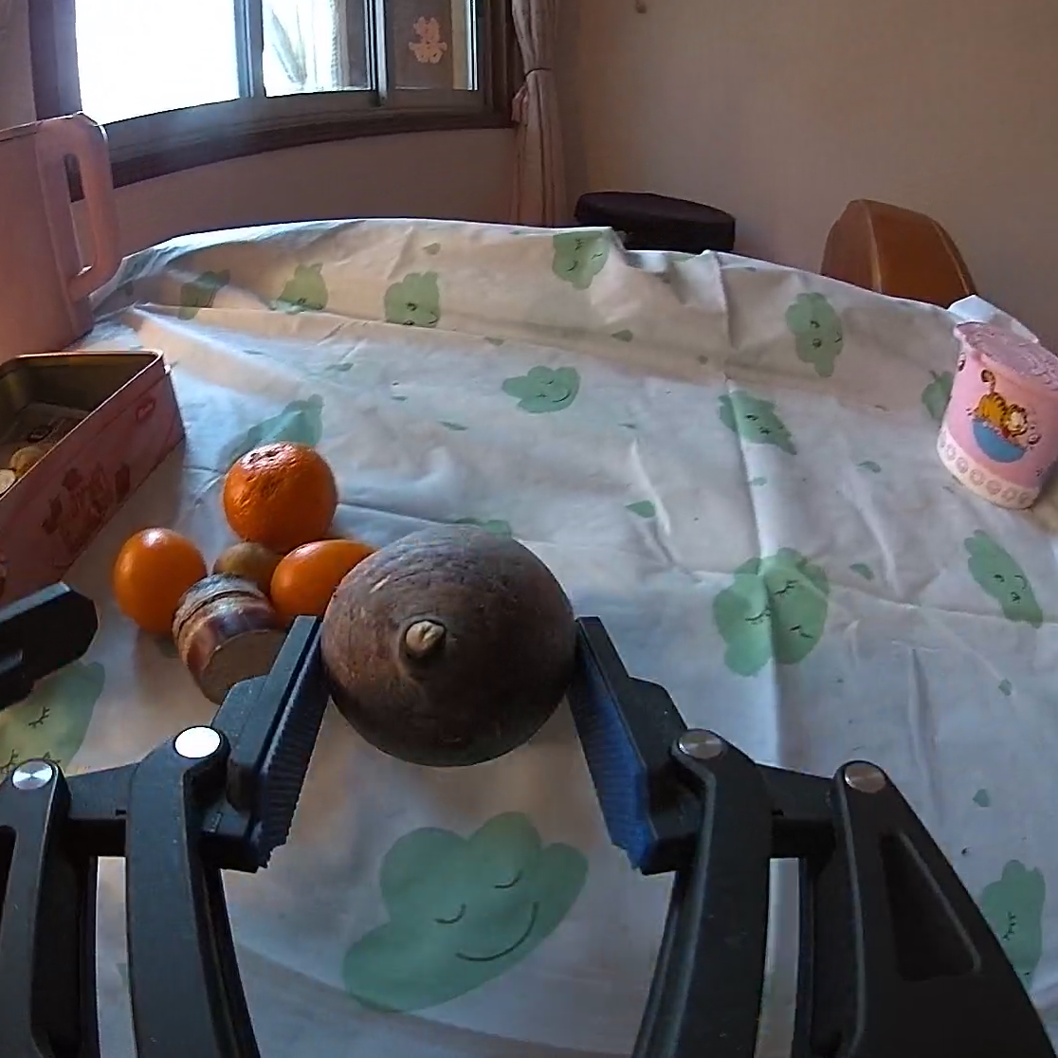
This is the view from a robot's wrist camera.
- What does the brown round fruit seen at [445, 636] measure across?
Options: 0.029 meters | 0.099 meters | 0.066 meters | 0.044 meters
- 0.044 meters
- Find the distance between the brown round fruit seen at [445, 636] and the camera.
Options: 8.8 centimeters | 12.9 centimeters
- 8.8 centimeters
